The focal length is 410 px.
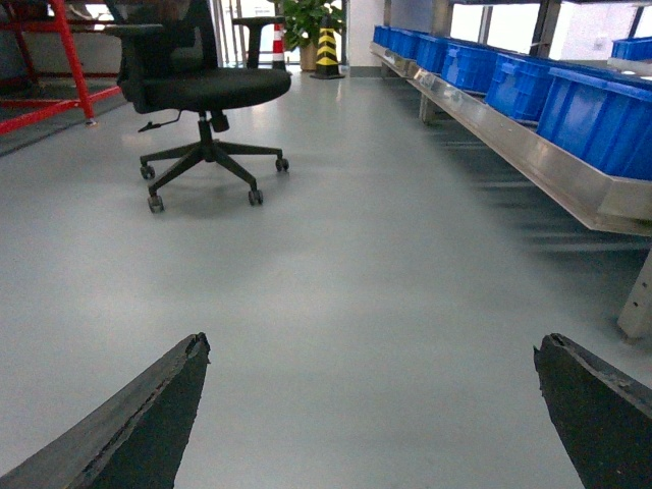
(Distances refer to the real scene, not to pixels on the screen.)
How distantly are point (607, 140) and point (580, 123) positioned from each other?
104 mm

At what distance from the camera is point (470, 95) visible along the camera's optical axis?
1459mm

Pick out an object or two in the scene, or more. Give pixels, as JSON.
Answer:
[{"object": "yellow-black bollard", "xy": [328, 46]}]

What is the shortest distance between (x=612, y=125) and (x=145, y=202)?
59.46 inches

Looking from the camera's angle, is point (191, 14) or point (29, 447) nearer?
point (29, 447)

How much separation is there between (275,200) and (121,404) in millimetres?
1564

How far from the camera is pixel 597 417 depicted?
0.078 meters

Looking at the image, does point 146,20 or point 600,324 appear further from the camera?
point 146,20

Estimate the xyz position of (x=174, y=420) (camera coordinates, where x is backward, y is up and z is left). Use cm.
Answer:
(-8.6, -3.5, 3.4)

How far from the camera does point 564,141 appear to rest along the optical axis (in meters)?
0.950

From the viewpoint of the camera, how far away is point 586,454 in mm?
82

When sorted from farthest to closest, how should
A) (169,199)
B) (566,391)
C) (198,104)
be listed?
(169,199) → (198,104) → (566,391)

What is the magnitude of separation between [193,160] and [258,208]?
1.174 feet

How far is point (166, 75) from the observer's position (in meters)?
1.549

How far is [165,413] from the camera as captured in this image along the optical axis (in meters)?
0.083

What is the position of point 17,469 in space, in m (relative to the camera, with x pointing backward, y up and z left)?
(-0.064, -0.034, 0.049)

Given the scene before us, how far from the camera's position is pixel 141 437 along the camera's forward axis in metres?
0.075

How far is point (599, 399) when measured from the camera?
7.7 cm
